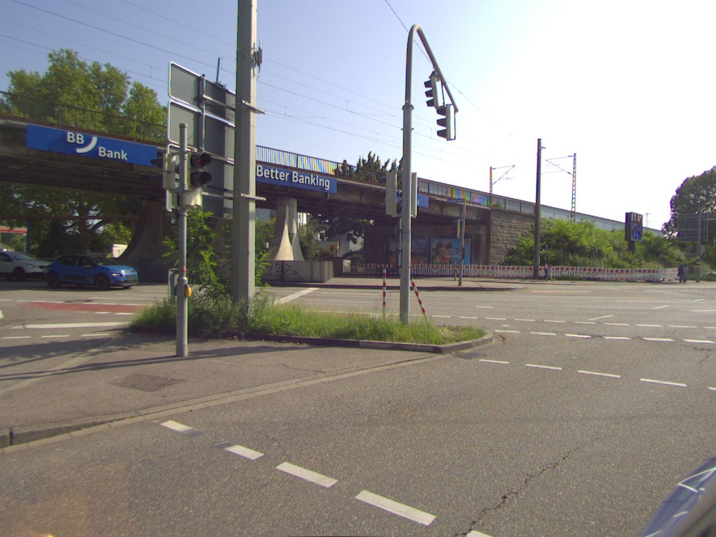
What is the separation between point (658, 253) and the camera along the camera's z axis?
5048 cm

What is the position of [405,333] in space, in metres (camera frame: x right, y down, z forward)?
(0.85, 1.12, 8.09)

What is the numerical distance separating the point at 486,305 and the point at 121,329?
33.9ft

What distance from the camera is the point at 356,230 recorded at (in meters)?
54.8

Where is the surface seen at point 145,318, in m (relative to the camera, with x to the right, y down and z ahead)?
(-4.42, 1.00, 9.05)

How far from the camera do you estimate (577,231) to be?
43.0 m

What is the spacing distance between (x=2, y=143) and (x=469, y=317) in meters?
19.1

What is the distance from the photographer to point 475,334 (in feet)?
27.9

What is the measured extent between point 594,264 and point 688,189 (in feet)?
89.2

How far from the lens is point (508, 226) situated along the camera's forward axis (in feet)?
143

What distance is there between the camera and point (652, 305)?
589 inches

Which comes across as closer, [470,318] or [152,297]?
[152,297]

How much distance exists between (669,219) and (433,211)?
122 feet

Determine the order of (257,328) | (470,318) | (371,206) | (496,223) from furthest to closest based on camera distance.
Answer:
(496,223)
(371,206)
(470,318)
(257,328)

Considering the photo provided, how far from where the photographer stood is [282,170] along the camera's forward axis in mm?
24976

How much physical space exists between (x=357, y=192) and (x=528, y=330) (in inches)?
895

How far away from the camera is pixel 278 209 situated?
25.9 m

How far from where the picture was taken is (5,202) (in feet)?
177

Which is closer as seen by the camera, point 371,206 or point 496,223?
point 371,206

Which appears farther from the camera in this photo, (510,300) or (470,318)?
(510,300)

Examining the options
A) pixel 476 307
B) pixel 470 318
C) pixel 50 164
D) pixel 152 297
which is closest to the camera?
pixel 152 297

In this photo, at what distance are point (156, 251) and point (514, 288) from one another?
72.3 ft

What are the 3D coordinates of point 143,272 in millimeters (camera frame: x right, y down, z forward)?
(-11975, 197, 24187)
